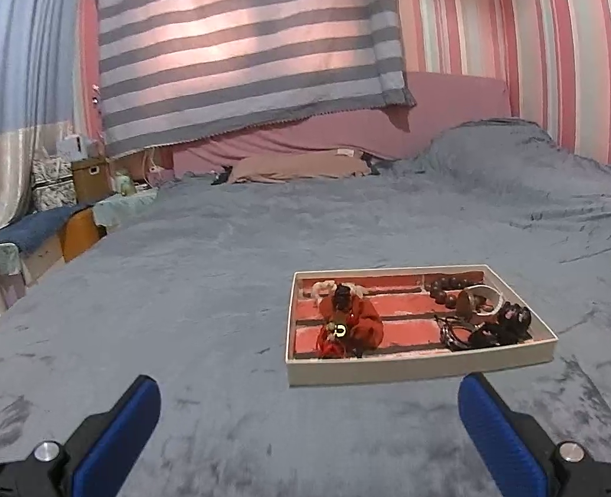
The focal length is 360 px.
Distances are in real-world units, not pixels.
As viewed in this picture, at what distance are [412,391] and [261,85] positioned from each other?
1802 mm

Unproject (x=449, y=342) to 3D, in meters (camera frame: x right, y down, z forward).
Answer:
(0.180, 0.116, 0.420)

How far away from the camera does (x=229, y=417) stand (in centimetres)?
33.4

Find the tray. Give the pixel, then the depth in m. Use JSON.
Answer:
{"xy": [419, 369], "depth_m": 0.364}

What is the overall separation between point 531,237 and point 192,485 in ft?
2.78

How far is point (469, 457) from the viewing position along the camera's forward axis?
10.14 inches

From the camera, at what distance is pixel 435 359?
1.180 ft

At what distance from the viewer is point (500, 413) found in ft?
0.28

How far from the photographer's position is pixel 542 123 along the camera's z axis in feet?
5.23

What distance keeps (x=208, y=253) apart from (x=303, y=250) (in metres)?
0.22

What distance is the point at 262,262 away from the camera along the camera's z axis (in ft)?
2.40

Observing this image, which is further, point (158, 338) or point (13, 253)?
point (13, 253)

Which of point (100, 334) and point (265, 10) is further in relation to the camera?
point (265, 10)

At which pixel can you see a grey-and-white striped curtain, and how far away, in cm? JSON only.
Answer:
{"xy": [242, 11], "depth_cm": 165.8}

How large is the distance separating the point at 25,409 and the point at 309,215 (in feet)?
2.82

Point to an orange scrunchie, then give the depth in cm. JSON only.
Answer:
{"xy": [363, 324], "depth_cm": 42.5}

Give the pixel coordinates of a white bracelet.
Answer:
(487,301)

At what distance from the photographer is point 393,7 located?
158.9 centimetres

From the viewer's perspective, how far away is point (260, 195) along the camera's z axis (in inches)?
52.33

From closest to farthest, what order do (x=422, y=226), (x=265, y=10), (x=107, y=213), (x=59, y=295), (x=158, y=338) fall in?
(x=158, y=338), (x=59, y=295), (x=422, y=226), (x=265, y=10), (x=107, y=213)

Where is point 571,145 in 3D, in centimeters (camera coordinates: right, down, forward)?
(129.2, -52.5, 137.7)
